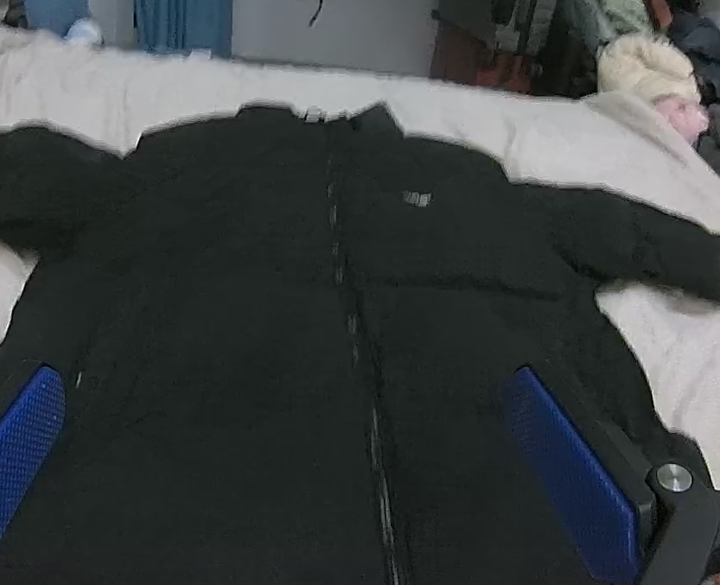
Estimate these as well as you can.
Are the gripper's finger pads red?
No, they're blue.

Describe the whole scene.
A dark jacket with a front zip is spread out on a pale, cream-coloured covering, with its sleeves reaching towards both sides. Two blue-padded gripper fingers come in at the lower left and lower right. In the background are a blue hanging cloth or panel, a grey surface and a jumble of items on the right.

In this picture, how far from the camera is the spot at pixel (x=332, y=81)? Round it.
96 centimetres

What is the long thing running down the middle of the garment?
A front zip

